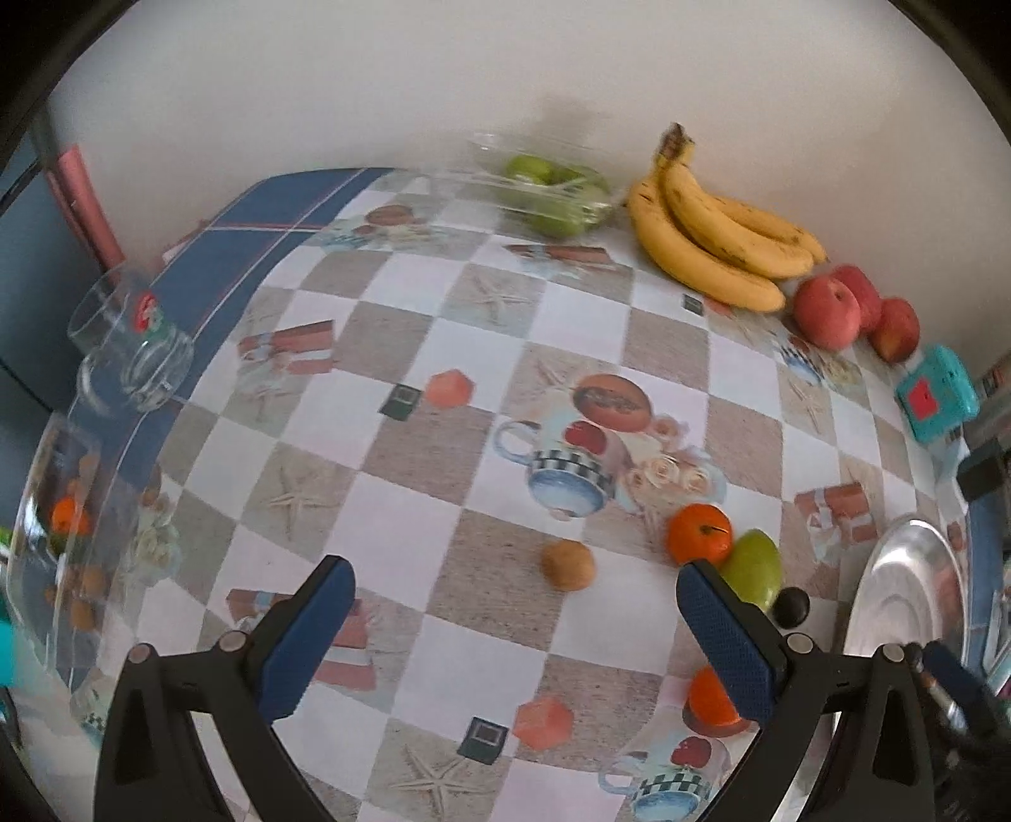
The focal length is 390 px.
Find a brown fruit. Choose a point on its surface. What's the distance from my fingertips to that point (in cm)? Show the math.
Where the fingertips would meet: pixel (511, 545), depth ≈ 13.1 cm
Brown fruit: pixel (567, 563), depth ≈ 18.0 cm
Forward = object depth − fingertip depth = 18.0 − 13.1 = 4.9 cm
Right of the fingertips ≈ 2.7 cm
Down from the fingertips ≈ 2.2 cm
Distance = √(forward² + right² + down²) = √(4.9² + 2.7² + 2.2²) = 6.0 cm
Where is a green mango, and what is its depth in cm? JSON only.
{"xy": [752, 569], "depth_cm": 16.5}
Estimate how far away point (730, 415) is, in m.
0.240
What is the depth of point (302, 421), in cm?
22.9
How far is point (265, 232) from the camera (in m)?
0.335
